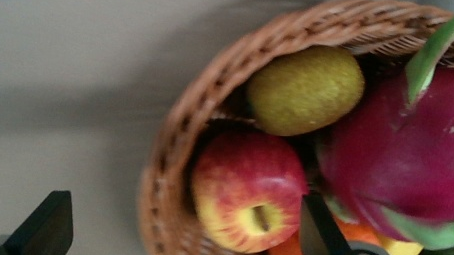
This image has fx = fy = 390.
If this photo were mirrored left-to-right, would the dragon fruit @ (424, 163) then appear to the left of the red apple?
yes
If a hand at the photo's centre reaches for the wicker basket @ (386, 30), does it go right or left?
right
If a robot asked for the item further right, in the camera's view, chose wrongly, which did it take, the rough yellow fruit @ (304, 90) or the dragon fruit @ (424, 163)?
the rough yellow fruit
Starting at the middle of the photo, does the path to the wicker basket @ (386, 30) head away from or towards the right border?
towards
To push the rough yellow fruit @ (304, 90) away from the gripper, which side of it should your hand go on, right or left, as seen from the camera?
left
